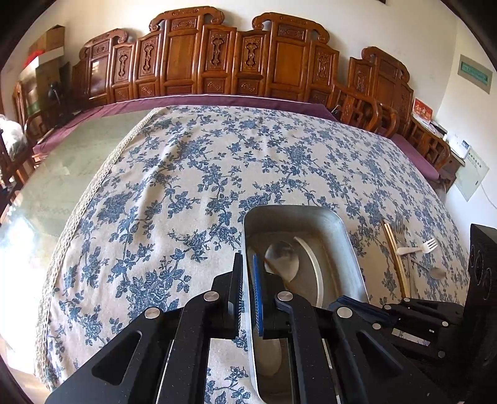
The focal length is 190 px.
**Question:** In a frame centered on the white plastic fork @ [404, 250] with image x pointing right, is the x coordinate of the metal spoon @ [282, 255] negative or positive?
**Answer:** Negative

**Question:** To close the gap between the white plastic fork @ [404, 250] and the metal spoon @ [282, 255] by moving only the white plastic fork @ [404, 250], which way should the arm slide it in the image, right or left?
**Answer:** Left

